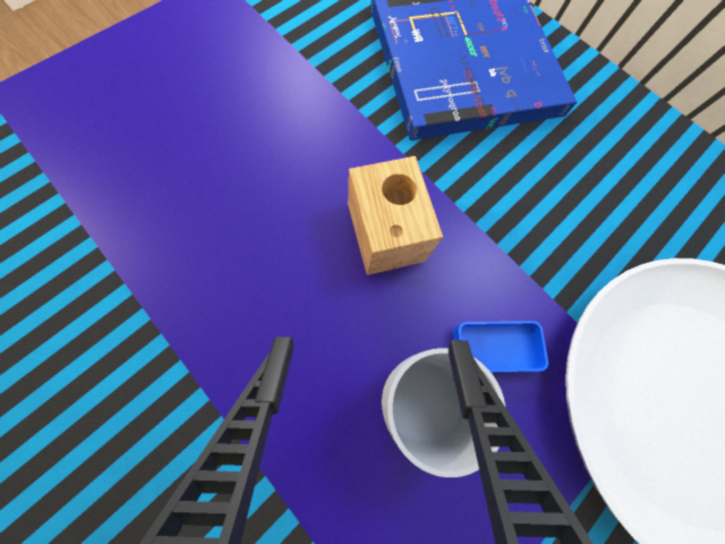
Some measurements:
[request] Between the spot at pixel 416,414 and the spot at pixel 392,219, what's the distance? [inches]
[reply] 5.7
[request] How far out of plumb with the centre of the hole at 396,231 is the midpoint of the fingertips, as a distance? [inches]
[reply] 3.5
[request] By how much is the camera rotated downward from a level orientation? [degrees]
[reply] 73
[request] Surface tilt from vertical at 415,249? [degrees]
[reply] 0
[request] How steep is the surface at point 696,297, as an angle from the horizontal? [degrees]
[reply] 27
